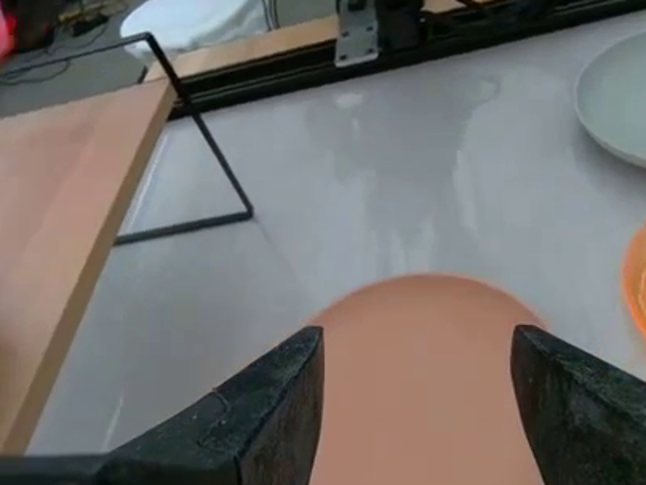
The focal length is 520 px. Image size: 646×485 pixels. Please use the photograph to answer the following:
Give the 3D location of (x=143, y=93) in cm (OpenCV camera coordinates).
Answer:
(-13.3, -11.1, 40.8)

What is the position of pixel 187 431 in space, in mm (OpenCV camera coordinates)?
(-16, 23, 64)

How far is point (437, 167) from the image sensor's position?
47.3cm

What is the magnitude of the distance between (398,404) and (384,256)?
0.426 feet

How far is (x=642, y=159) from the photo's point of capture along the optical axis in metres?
0.372

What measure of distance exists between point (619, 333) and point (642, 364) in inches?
0.94

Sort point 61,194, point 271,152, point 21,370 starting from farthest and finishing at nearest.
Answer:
point 271,152
point 61,194
point 21,370

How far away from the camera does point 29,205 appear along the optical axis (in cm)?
34.9

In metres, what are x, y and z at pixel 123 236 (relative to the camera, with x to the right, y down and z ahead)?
(-0.201, -0.006, 0.554)

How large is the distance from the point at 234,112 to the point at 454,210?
0.341 meters

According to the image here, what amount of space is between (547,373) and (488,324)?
27.2 cm

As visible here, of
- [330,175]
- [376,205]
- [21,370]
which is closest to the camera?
[21,370]

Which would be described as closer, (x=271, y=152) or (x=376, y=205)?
(x=376, y=205)

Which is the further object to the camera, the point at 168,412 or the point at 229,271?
the point at 229,271

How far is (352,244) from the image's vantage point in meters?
0.444

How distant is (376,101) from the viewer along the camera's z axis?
57.6 centimetres

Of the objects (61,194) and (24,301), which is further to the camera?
(61,194)

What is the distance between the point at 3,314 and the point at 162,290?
0.664 feet

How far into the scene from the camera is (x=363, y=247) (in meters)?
0.436

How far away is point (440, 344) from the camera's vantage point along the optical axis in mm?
351

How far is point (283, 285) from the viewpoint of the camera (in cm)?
43.7

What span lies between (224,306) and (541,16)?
18.32 inches

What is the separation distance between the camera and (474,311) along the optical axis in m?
0.351
